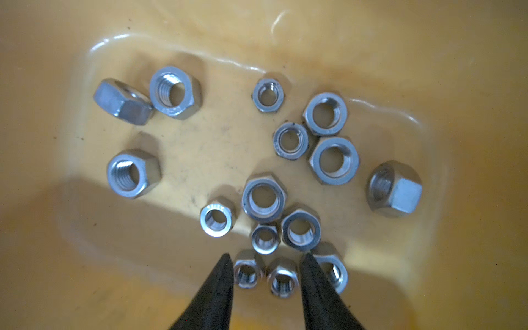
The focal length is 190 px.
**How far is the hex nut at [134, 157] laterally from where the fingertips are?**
Left 7.3 cm.

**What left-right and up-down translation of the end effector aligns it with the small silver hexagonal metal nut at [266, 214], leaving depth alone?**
Right 0.0 cm and up 1.7 cm.

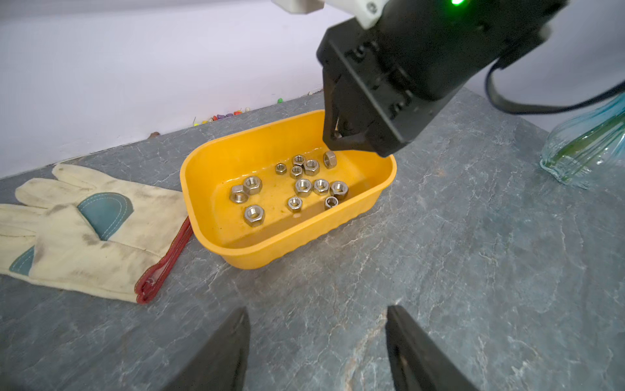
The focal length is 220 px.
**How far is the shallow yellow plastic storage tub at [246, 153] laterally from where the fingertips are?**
Left 10.0 cm.

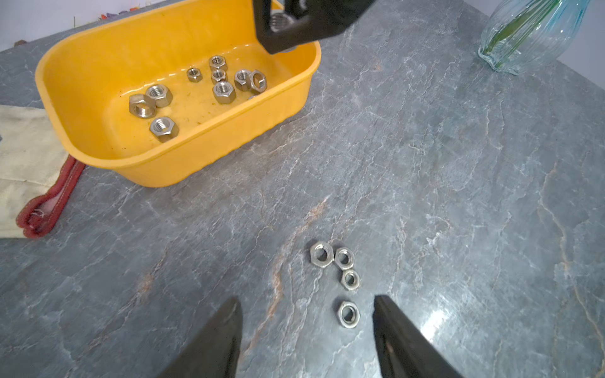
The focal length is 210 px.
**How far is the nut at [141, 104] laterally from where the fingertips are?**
Left 18.2 cm.

